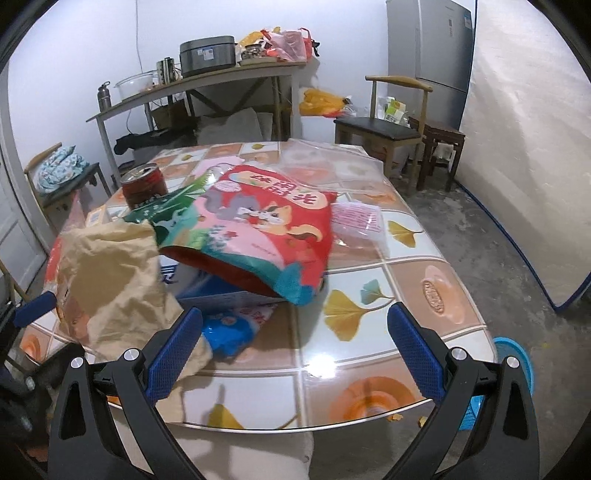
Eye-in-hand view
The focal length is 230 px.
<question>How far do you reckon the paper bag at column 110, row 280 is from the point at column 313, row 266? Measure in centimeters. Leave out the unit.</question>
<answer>16.7</answer>
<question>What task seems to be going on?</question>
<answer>Possibly clearing items off a table</answer>
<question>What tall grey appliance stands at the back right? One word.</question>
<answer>Refrigerator</answer>
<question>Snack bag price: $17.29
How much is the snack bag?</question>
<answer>$17.29</answer>
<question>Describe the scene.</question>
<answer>A round table with a tiled, leaf-patterned top holds a colourful snack-style bag, a crumpled brown bag and other packaging. Black gripper fingers with blue pads reach in from the bottom. Behind are wooden chairs, a long side table with kitchen items and a grey fridge.</answer>
